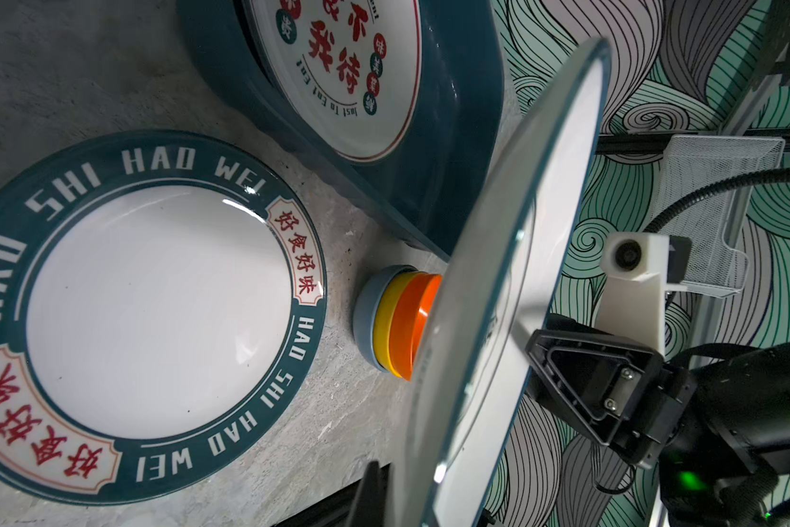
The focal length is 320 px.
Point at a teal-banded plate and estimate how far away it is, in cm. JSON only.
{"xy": [133, 282], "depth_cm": 17.7}
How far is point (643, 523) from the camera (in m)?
0.634
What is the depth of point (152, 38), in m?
0.172
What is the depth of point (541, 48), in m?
0.586
